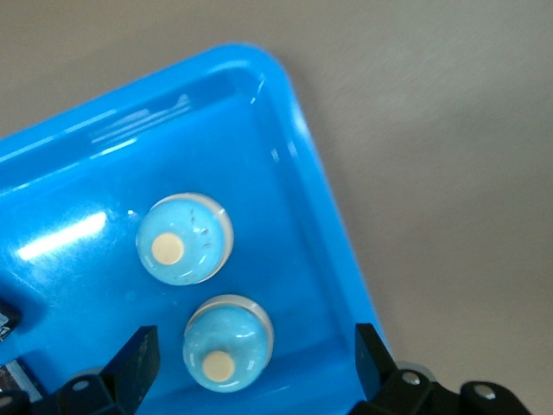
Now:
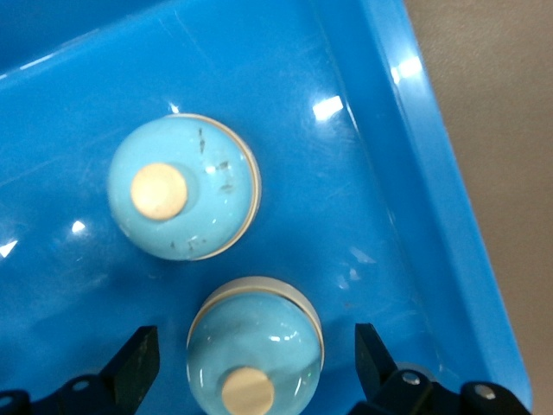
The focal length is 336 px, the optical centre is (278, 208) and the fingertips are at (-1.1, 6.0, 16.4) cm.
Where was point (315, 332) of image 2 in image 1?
[265, 330]
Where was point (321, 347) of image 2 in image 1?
[271, 341]
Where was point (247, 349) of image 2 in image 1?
[219, 340]
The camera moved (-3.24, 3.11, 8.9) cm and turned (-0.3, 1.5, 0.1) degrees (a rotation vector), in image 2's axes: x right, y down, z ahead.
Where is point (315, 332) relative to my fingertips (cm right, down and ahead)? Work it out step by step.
In image 1: (265, 330)
Lens distortion: small
Corrected for the turn = (265, 330) rotated by (0.3, -1.5, -0.1) degrees = (256, 328)
Parallax in x = 256 - 315 = -59 px
Pixels from centre = 256 - 278 = -22 px
Depth = (focal length * move right - pixels from centre * move ahead) / parallax = (336 * (-3.24) - (-22) * 8.9) / (-59) = (-1088.64 - (-195.8)) / (-59) = -892.84 / (-59) = 15.1 cm
Right of the camera = (x - centre x) * depth / focal length = (315 - 278) * 15.1 / 336 = 1.7 cm
Down from the camera = (y - centre y) * depth / focal length = (332 - 208) * 15.1 / 336 = 5.6 cm
From the fingertips = (right, down, depth) - fingertips = (1.7, 5.6, 15.1) - (-1.1, 6.0, 16.4) = (2.8, -0.4, -1.3) cm
Between the fingers? maybe
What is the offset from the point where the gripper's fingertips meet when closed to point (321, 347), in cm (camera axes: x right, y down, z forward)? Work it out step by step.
In image 1: (271, 341)
Lens distortion: small
Corrected for the turn = (271, 341) rotated by (0.3, -1.5, -0.1) degrees = (262, 339)
Parallax in x = 262 - 321 = -59 px
Pixels from centre = 262 - 278 = -16 px
Depth = (focal length * move right - pixels from centre * move ahead) / parallax = (336 * (-3.24) - (-16) * 8.9) / (-59) = (-1088.64 - (-142.4)) / (-59) = -946.24 / (-59) = 16.0 cm
Right of the camera = (x - centre x) * depth / focal length = (321 - 278) * 16.0 / 336 = 2.0 cm
Down from the camera = (y - centre y) * depth / focal length = (347 - 208) * 16.0 / 336 = 6.6 cm
From the fingertips = (right, down, depth) - fingertips = (2.0, 6.6, 16.0) - (-1.1, 6.0, 16.4) = (3.1, 0.6, -0.4) cm
Between the fingers? maybe
